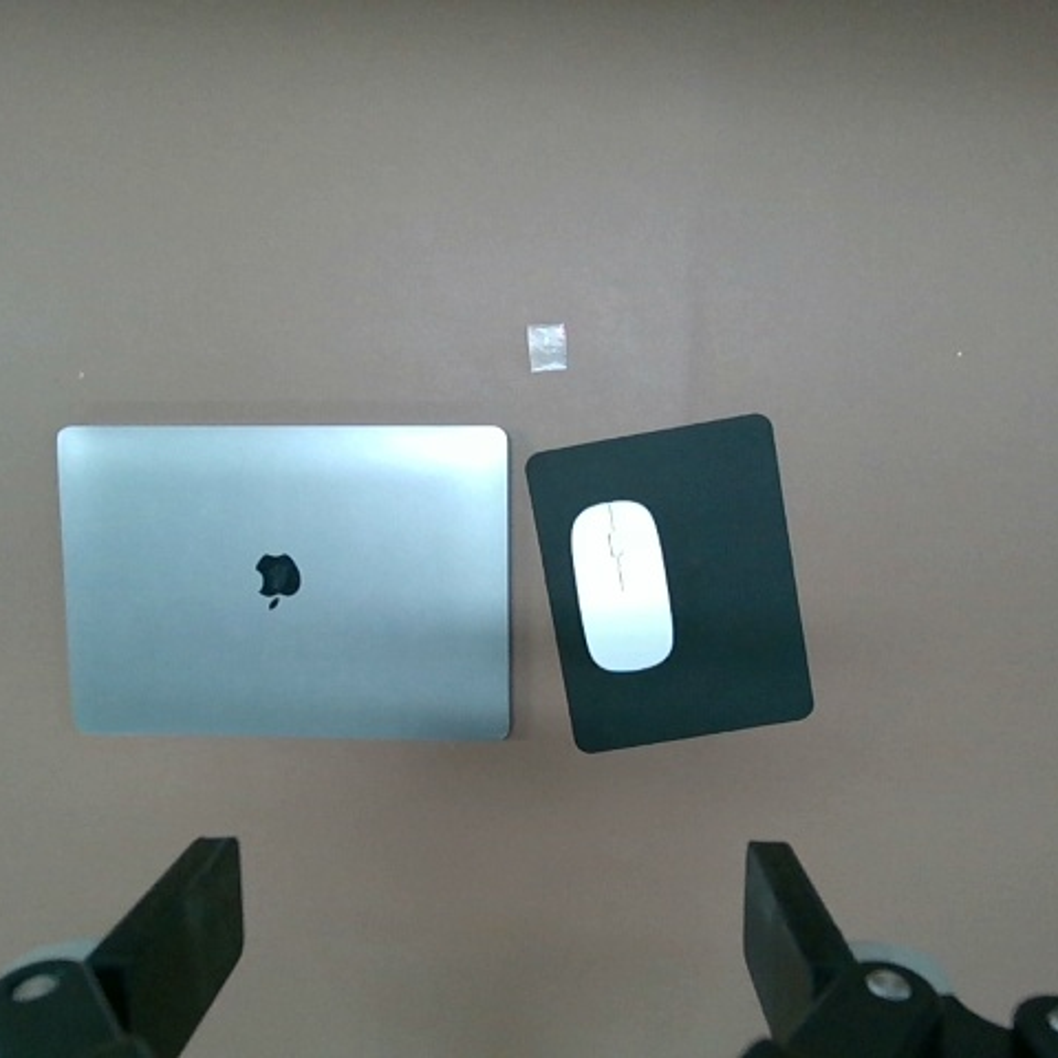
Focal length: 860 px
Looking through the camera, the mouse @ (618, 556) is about 0.564 metres away.
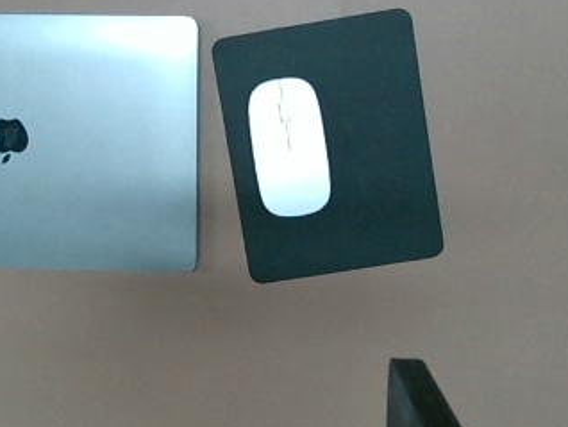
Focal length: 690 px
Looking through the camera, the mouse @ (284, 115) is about 0.562 metres away.
